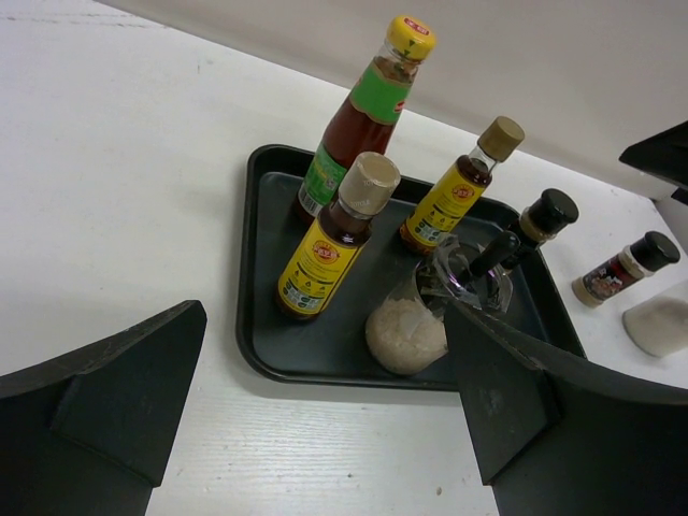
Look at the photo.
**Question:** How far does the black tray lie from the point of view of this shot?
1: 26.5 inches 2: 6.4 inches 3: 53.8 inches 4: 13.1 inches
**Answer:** 4: 13.1 inches

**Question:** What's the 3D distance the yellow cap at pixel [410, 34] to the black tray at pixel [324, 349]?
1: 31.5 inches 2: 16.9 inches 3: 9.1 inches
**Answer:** 3: 9.1 inches

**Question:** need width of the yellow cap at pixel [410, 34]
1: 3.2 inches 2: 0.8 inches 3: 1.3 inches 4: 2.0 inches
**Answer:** 3: 1.3 inches

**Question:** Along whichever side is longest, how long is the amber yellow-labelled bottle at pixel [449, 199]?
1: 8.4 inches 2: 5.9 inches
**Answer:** 2: 5.9 inches

